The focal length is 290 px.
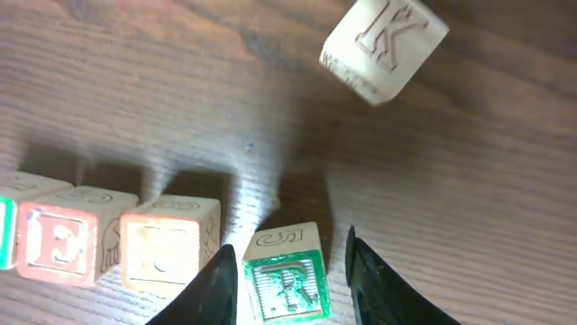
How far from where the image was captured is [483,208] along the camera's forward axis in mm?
130

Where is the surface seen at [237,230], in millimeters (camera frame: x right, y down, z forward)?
(-22, 32, 137)

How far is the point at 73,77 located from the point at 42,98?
1.8 cm

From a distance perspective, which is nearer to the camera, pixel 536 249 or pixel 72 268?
pixel 72 268

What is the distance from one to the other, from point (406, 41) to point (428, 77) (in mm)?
37

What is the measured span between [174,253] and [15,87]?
0.111 meters

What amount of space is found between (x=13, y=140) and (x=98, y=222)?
0.237 feet

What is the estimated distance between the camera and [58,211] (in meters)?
0.108

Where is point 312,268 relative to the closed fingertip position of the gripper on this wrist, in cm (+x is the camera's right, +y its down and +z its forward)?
(1.0, 0.3, 1.0)

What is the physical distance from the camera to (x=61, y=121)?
0.442 feet

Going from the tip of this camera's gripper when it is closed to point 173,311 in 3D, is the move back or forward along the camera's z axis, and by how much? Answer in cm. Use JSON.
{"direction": "back", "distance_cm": 3.7}

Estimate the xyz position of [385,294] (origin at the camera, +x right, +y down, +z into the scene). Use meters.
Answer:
(0.021, 0.029, 0.062)

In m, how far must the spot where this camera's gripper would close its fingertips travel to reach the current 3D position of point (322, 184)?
0.048

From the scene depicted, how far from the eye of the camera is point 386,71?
96 millimetres

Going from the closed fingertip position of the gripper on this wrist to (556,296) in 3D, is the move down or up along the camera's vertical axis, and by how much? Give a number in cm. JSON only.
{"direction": "down", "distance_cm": 2.7}

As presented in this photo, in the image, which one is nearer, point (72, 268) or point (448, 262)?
point (72, 268)

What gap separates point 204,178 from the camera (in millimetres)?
134

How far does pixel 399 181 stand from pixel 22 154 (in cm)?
17.7

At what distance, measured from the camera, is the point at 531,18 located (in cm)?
12.0

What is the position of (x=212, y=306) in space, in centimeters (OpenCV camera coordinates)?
(-1.7, 3.3, 6.6)

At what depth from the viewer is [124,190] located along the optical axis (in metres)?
0.137

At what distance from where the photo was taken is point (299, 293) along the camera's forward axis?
0.345ft

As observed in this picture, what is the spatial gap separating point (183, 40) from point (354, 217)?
0.110 meters

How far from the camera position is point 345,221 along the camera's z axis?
133mm

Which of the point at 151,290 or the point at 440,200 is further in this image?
the point at 440,200
